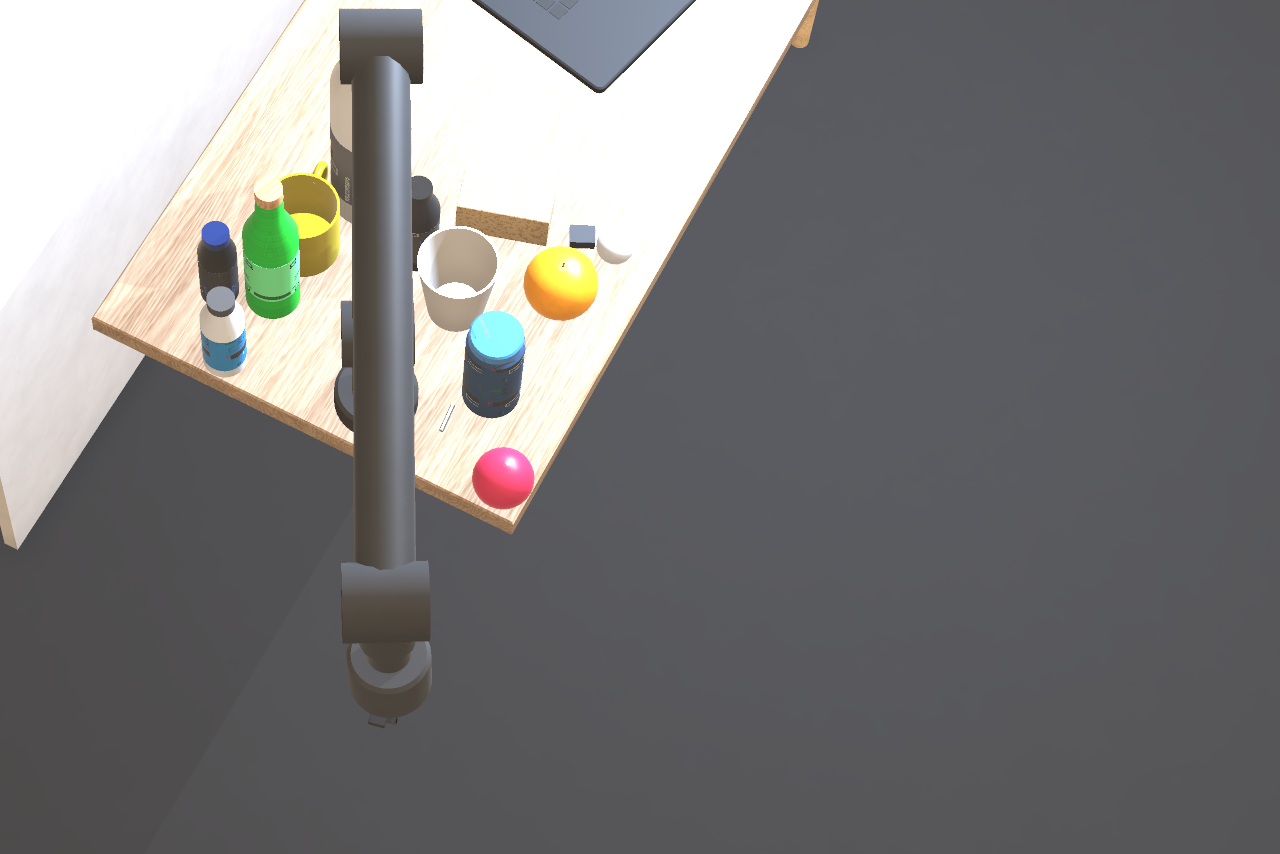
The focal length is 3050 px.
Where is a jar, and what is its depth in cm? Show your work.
Location: (493, 364)
Opposite edges: (464, 362), (522, 366)
Size in pixels = √((522 − 464)² + (366 − 362)²) = 58 px
Physical size ≈ 6.2 cm
Depth = focal length × physical size ÷ size in pixels = 3050 × 6.2 ÷ 58 = 326.0 cm
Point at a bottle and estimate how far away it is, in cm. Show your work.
Location: (271, 253)
Opposite edges: (243, 248), (298, 247)
Size in pixels = √((298 − 243)² + (248 − 247)²) = 55 px
Physical size ≈ 5.8 cm
Depth = focal length × physical size ÷ size in pixels = 3050 × 5.8 ÷ 55 = 321.6 cm
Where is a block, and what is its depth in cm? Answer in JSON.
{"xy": [582, 236], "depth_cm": 341.1}
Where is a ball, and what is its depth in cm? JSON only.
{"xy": [615, 245], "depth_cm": 337.9}
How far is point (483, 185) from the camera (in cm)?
338.3
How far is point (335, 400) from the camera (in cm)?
328.0
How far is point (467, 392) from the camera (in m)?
3.29
